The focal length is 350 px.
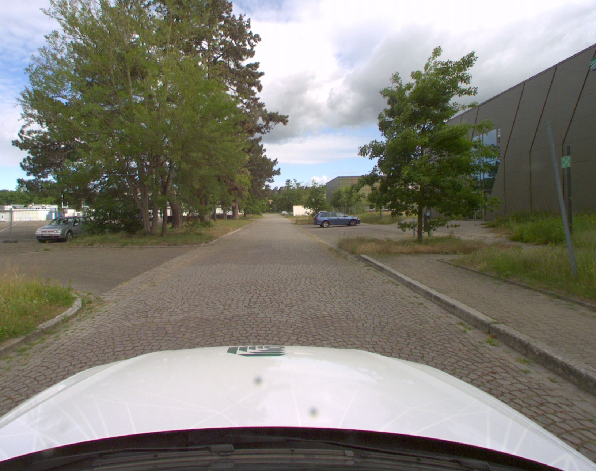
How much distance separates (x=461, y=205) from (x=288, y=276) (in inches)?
332

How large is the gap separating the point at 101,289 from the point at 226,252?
658 cm

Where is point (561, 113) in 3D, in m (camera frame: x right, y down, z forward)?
(15.91, -7.48, 23.72)

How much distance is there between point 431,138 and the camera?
13250mm

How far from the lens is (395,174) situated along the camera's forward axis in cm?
1419

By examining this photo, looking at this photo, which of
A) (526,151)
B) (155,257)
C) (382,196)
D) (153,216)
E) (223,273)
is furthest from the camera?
(526,151)

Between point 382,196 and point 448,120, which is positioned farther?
point 382,196

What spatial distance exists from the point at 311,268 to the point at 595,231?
11373 mm

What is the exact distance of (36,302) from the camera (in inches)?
186

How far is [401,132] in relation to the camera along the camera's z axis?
1329 cm

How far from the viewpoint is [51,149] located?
21.3m

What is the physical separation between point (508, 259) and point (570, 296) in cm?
228

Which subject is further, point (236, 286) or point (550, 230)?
point (550, 230)

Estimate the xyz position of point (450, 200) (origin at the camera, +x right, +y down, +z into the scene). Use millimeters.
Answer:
(5861, -1384, 14801)

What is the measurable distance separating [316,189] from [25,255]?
3541 cm

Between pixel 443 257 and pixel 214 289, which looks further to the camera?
pixel 443 257

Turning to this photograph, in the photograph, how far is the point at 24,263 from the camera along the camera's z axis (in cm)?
1081

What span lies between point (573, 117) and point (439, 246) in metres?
17.2

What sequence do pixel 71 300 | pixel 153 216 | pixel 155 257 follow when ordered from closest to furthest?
pixel 71 300, pixel 155 257, pixel 153 216

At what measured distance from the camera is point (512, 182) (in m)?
28.6

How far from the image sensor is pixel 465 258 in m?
9.71

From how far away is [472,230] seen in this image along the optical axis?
2305 cm

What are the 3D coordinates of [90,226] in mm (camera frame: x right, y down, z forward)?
(-11191, -449, 17762)
